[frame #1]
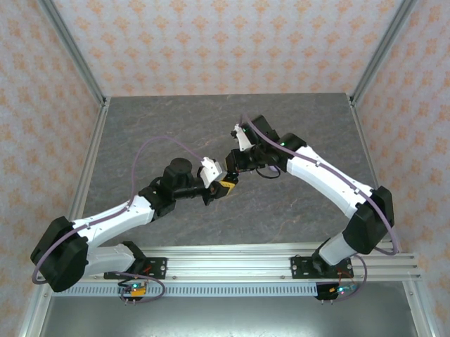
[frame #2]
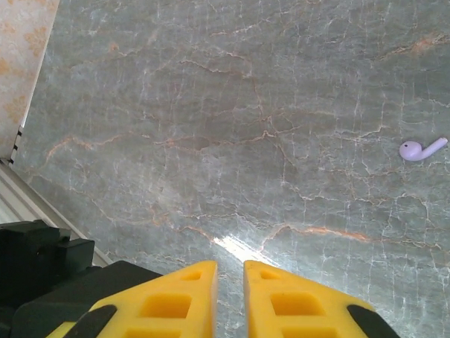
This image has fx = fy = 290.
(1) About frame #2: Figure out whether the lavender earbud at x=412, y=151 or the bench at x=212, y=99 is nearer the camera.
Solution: lavender earbud
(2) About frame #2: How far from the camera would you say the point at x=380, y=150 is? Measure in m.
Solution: 0.245
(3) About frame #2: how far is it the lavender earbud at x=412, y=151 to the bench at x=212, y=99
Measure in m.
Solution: 0.205
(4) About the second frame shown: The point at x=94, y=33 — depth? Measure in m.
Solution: 0.440
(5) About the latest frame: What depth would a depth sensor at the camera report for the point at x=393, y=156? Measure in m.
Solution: 0.240
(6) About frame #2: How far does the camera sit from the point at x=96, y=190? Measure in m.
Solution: 0.424
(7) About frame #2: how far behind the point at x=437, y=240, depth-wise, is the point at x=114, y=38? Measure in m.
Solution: 0.194
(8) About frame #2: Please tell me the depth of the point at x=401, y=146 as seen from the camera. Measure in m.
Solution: 0.233
